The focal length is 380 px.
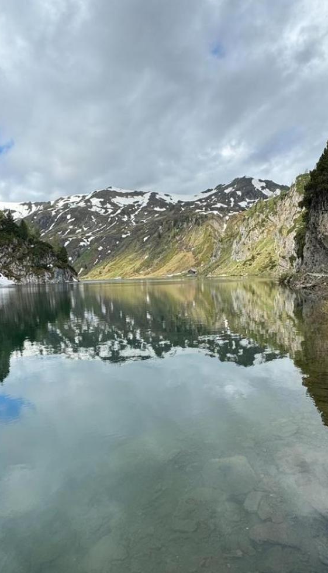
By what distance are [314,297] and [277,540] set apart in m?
67.7

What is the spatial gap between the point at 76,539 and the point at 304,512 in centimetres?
644

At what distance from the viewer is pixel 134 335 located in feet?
144

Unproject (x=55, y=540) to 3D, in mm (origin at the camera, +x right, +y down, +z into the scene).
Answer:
(-2929, 6915, 9619)

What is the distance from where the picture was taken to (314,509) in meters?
10.2

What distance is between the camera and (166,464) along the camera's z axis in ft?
43.8

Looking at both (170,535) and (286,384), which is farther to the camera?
(286,384)

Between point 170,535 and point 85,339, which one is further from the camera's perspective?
point 85,339

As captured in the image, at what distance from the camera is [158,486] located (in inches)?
465

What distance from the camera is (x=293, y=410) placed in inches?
701

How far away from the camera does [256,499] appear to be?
10806mm

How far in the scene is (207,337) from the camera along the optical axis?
130 ft

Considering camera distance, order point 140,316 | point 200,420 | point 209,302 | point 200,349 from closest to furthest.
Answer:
point 200,420 < point 200,349 < point 140,316 < point 209,302

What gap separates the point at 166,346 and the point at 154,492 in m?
24.9

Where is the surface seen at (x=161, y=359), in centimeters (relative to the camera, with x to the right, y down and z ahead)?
(-17, 635, 3105)

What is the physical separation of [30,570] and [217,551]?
4560 millimetres

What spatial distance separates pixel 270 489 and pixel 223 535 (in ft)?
8.79

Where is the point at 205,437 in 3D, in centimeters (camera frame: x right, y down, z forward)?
(178, 655, 1548)

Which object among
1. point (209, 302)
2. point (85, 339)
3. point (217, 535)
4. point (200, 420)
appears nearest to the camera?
point (217, 535)

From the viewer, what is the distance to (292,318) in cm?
4788

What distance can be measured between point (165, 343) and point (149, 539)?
29.0m

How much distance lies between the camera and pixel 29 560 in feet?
29.3

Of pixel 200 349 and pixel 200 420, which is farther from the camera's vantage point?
pixel 200 349
